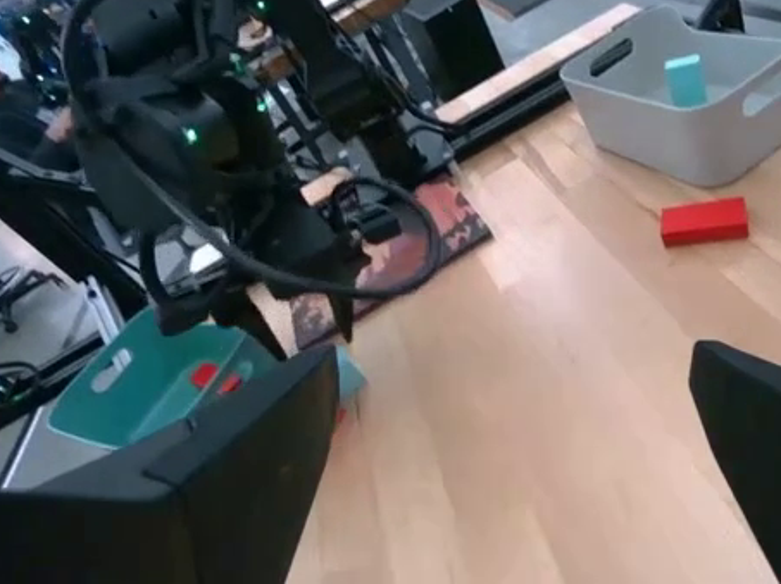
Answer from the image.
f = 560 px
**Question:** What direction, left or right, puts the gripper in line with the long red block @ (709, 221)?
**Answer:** right

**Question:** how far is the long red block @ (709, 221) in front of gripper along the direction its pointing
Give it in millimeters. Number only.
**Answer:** 302

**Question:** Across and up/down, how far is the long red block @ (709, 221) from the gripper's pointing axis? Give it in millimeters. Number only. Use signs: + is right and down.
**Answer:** 167, 56

